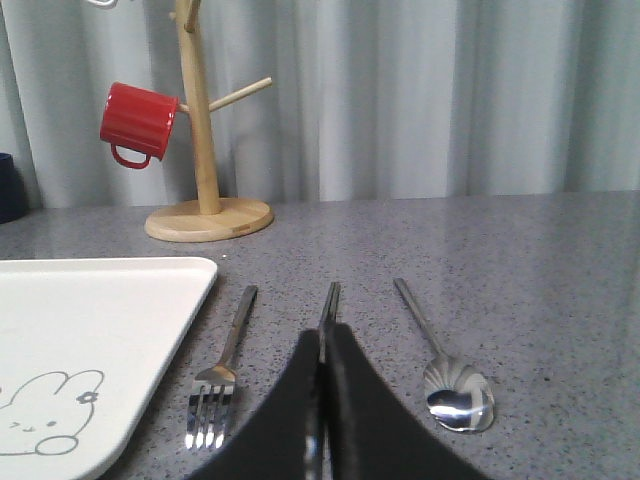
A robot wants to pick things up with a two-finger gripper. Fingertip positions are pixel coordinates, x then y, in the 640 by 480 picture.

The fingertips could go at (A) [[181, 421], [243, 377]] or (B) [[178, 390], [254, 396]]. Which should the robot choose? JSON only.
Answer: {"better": "B", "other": "slips"}

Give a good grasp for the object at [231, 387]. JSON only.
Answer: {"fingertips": [[172, 400], [256, 396]]}

